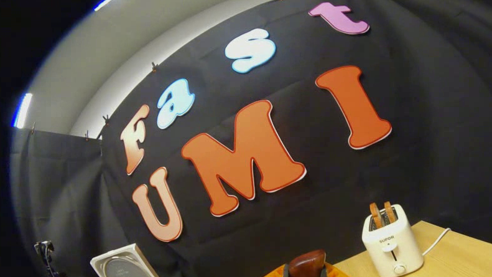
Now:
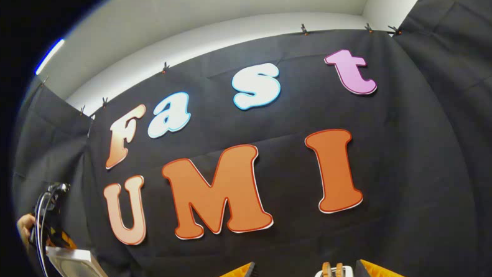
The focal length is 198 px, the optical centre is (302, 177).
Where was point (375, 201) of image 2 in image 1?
[404, 129]
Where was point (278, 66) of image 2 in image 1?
[266, 28]
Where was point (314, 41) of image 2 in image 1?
[292, 2]
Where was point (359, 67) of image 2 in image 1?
[345, 13]
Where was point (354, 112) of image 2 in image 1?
[356, 50]
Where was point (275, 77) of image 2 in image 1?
[266, 38]
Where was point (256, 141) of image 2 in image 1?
[267, 95]
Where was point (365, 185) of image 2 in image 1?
[390, 115]
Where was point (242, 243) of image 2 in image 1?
[281, 202]
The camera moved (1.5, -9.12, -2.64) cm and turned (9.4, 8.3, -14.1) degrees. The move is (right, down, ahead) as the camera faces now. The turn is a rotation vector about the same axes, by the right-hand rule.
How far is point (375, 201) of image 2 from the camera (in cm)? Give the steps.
In image 1: (404, 129)
Lens distortion: too large to triangulate
Estimated depth ≈ 65.2 cm
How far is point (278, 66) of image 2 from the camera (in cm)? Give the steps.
In image 1: (266, 28)
Lens distortion: too large to triangulate
Estimated depth ≈ 70.3 cm
